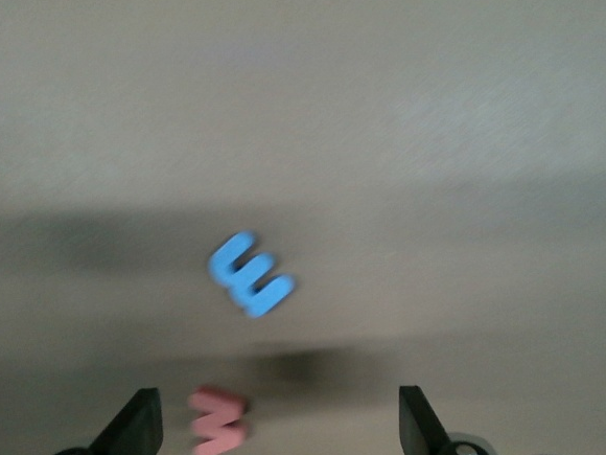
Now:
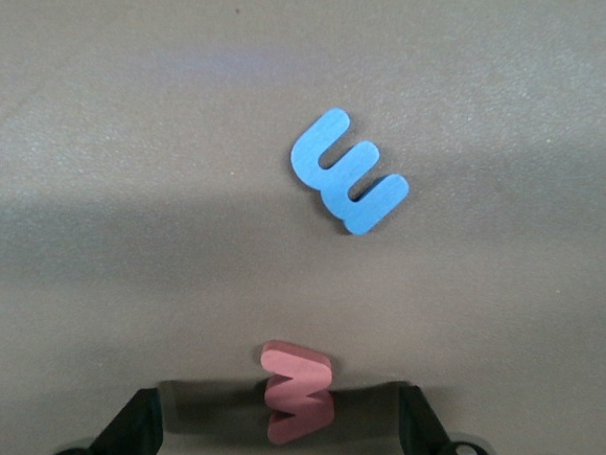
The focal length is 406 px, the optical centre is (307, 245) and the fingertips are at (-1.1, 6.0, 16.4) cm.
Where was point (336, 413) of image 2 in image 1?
[247, 438]
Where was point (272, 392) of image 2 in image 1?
[197, 423]
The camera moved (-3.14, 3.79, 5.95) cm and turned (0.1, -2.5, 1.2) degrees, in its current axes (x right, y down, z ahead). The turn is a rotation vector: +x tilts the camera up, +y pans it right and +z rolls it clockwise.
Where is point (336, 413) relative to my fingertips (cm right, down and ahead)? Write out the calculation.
In image 1: (247, 438)
Lens distortion: small
With the camera's turn undone = (247, 438) rotated by (-0.1, 2.5, -1.2) degrees = (269, 439)
Shift in x = 269 − 336 = -67 px
Pixels from centre = 269 − 307 = -38 px
Depth = (focal length × move right − pixels from centre × move ahead) ÷ shift = (406 × (-3.14) − (-38) × 5.95) ÷ (-67) = (-1274.84 − (-226.1)) ÷ (-67) = -1048.74 ÷ (-67) = 15.7 cm
Right of the camera = (x − centre x) × depth ÷ focal length = (336 − 307) × 15.7 ÷ 406 = 1.1 cm
Down from the camera = (y − centre y) × depth ÷ focal length = (413 − 245) × 15.7 ÷ 406 = 6.5 cm
From the fingertips = (right, down, depth) − fingertips = (1.1, 6.5, 15.7) − (-1.1, 6.0, 16.4) = (2.2, 0.5, -0.7) cm
Would closing now pinch that exact spot? maybe
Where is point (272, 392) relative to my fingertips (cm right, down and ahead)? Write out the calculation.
In image 1: (197, 423)
Lens distortion: small
With the camera's turn undone = (197, 423) rotated by (-0.1, 2.5, -1.2) degrees = (219, 424)
Shift in x = 219 − 272 = -53 px
Pixels from centre = 219 − 307 = -88 px
Depth = (focal length × move right − pixels from centre × move ahead) ÷ shift = (406 × (-3.14) − (-88) × 5.95) ÷ (-53) = (-1274.84 − (-523.6)) ÷ (-53) = -751.24 ÷ (-53) = 14.2 cm
Right of the camera = (x − centre x) × depth ÷ focal length = (272 − 307) × 14.2 ÷ 406 = -1.2 cm
Down from the camera = (y − centre y) × depth ÷ focal length = (392 − 245) × 14.2 ÷ 406 = 5.1 cm
From the fingertips = (right, down, depth) − fingertips = (-1.2, 5.1, 14.2) − (-1.1, 6.0, 16.4) = (-0.1, -0.9, -2.2) cm
Would closing now pinch that exact spot? maybe
